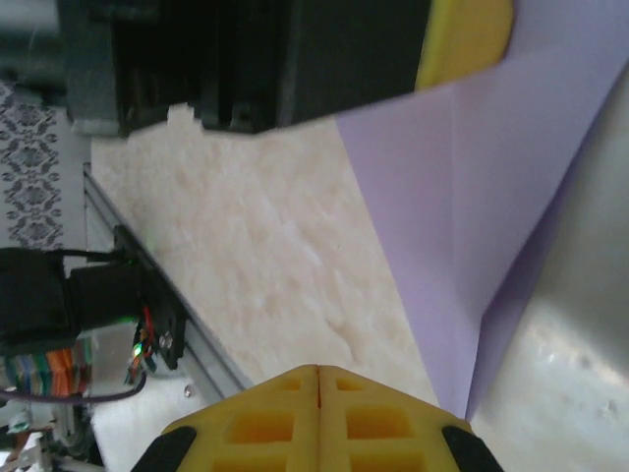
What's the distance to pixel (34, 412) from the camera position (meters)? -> Approximately 1.088 meters.
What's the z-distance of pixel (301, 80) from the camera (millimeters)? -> Approximately 91 millimeters.
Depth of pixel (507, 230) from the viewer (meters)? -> Approximately 0.118 meters.
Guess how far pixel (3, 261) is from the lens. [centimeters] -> Approximately 31.3 centimeters.
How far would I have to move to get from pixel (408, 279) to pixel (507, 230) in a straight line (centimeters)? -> Approximately 4.3 centimeters.
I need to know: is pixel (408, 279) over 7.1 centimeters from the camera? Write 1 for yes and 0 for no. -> 1
